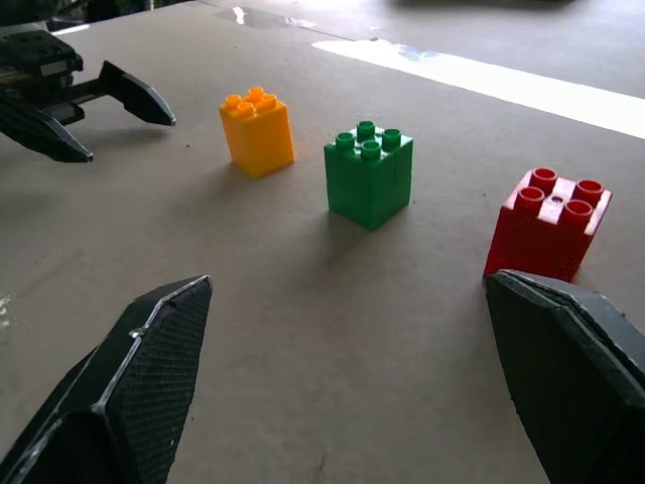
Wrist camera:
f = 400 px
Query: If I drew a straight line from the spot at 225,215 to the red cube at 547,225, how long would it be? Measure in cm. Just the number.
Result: 15.8
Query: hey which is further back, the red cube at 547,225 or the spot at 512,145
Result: spot at 512,145
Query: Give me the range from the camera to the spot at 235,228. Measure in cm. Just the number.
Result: 21.6
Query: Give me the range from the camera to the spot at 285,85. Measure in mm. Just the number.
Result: 358
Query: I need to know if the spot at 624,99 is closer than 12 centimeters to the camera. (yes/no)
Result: no
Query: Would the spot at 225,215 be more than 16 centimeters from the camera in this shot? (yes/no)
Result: yes
